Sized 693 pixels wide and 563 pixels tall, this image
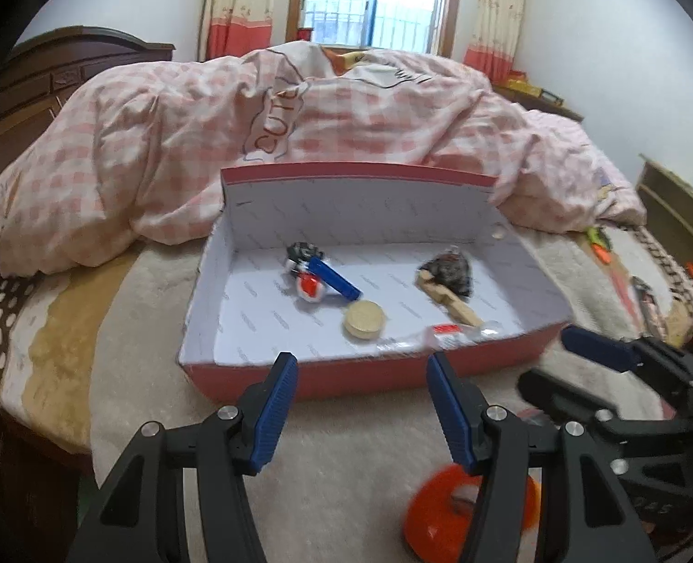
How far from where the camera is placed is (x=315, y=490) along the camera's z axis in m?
0.133

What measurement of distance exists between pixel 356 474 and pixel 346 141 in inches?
12.13

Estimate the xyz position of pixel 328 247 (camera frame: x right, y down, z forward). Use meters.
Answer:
(-0.019, -0.036, 0.290)

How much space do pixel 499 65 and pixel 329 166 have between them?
3.087 metres

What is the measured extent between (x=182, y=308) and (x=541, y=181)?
0.458 m

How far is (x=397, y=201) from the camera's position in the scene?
266 millimetres

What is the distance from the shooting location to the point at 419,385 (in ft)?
0.595

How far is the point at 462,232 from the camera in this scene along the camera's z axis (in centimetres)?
30.3

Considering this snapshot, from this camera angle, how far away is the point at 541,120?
58.6 centimetres

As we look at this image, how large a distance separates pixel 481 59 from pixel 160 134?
3.062 m

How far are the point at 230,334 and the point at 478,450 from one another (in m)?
0.190

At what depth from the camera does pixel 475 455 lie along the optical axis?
6.2 centimetres

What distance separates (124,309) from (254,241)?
0.149 metres

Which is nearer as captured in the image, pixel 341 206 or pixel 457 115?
pixel 341 206

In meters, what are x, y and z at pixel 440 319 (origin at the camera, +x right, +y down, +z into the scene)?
(0.080, 0.032, 0.228)

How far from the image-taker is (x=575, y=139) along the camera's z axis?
0.527 meters

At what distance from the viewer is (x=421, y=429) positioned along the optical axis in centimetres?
16.4

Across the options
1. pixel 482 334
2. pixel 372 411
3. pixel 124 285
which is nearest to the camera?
pixel 372 411

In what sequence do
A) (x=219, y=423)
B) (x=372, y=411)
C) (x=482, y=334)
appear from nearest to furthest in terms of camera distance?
(x=219, y=423) → (x=372, y=411) → (x=482, y=334)

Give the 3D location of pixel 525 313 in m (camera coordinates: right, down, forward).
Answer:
(0.173, 0.031, 0.233)

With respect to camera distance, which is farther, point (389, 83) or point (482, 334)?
point (389, 83)

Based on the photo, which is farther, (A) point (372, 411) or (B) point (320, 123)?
(B) point (320, 123)

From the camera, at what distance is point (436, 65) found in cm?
49.5
